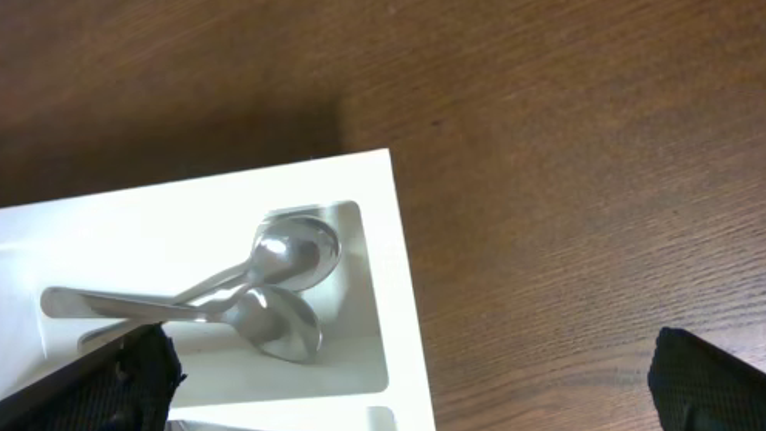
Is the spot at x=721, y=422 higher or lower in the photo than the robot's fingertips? Lower
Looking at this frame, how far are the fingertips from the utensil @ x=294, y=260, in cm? 18.8 centimetres
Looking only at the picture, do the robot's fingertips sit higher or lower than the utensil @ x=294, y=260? Lower
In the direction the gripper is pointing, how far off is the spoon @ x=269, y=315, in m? 0.145 metres
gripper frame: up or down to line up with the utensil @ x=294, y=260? Down
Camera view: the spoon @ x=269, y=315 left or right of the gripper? Left
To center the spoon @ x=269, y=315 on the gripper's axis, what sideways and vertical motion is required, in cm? 7.7 centimetres left, then 11.8 centimetres down
